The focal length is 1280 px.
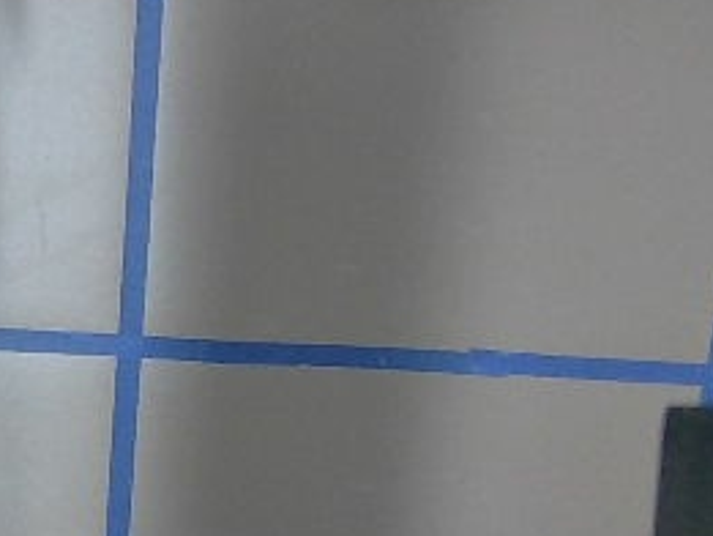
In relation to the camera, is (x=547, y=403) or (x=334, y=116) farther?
(x=547, y=403)

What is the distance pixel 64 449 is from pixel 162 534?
0.186 ft

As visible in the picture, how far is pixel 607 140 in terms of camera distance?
1.649ft

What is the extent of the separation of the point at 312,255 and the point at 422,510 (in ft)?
0.41

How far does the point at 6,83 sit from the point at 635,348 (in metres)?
0.27

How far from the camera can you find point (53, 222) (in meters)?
0.48

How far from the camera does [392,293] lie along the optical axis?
51.4 centimetres

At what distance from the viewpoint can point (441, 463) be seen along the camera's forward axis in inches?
21.51

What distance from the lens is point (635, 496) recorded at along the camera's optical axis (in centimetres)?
56.5

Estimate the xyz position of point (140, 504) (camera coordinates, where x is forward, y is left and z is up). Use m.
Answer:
(0.535, 0.089, -0.097)

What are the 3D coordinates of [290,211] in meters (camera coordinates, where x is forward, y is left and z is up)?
(0.495, 0.025, 0.022)

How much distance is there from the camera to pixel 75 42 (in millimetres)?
458

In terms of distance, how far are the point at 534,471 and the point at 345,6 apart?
0.696 feet

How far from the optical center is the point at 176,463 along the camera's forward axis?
1.737ft

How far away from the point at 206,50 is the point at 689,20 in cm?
18.0

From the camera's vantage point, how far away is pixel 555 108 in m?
0.49

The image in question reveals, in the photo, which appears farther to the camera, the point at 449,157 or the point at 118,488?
the point at 118,488

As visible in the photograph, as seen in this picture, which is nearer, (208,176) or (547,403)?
(208,176)

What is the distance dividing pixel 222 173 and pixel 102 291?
0.220ft

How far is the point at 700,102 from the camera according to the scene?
502 millimetres

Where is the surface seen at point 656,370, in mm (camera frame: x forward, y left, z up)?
(544, -119, -40)
